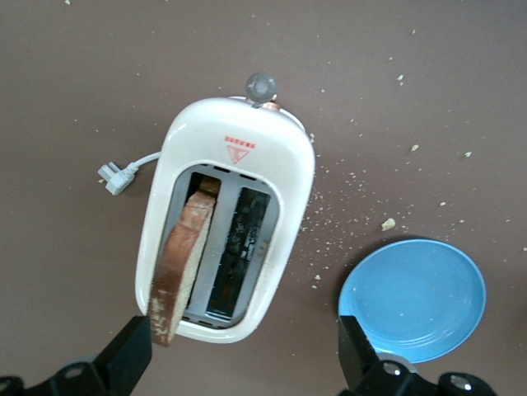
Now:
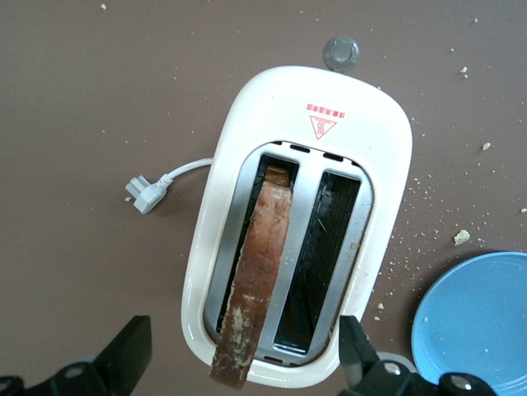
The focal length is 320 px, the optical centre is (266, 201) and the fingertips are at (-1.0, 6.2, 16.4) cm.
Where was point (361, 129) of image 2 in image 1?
[269, 157]
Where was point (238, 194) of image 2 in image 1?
[174, 202]
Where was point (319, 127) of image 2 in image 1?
[235, 154]
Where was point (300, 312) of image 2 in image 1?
[227, 288]
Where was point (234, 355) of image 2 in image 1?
[155, 327]
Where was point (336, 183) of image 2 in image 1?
[253, 194]
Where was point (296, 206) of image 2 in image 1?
[220, 213]
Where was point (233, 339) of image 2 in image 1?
[153, 317]
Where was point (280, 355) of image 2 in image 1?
[210, 320]
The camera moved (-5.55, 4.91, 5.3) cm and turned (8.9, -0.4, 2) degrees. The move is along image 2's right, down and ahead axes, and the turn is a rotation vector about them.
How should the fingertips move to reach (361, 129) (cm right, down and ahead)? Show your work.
Match in image 1: (269, 157)
Lens distortion: small
With the camera's turn undone = (269, 157) rotated by (-8.9, 0.4, -2) degrees = (271, 207)
Parallax in x = 271 − 361 = -90 px
Pixels from centre = 271 − 266 = 5 px
Depth = (focal length × move right − pixels from centre × move ahead) ÷ parallax = (320 × (-5.55) − 5 × 5.3) ÷ (-90) = (-1776 − 26.5) ÷ (-90) = -1802.5 ÷ (-90) = 20.0 cm
Right of the camera = (x − centre x) × depth ÷ focal length = (361 − 266) × 20.0 ÷ 320 = 5.9 cm
Down from the camera = (y − centre y) × depth ÷ focal length = (129 − 201) × 20.0 ÷ 320 = -4.5 cm
Offset = (right, down, depth) − fingertips = (5.9, -4.5, 20.0) − (-1.0, 6.2, 16.4) = (6.9, -10.7, 3.6) cm
Between the fingers? no
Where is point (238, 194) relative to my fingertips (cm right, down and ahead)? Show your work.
Match in image 1: (174, 202)
Lens distortion: small
With the camera's turn undone = (174, 202) rotated by (-8.9, 0.4, -2) degrees = (176, 255)
Parallax in x = 176 − 238 = -62 px
Pixels from centre = 176 − 266 = -90 px
Depth = (focal length × move right − pixels from centre × move ahead) ÷ parallax = (320 × (-5.55) − (-90) × 5.3) ÷ (-62) = (-1776 − (-477)) ÷ (-62) = -1299 ÷ (-62) = 21.0 cm
Right of the camera = (x − centre x) × depth ÷ focal length = (238 − 266) × 21.0 ÷ 320 = -1.8 cm
Down from the camera = (y − centre y) × depth ÷ focal length = (194 − 201) × 21.0 ÷ 320 = -0.5 cm
Offset = (right, down, depth) − fingertips = (-1.8, -0.5, 21.0) − (-1.0, 6.2, 16.4) = (-0.8, -6.7, 4.6) cm
Between the fingers? no
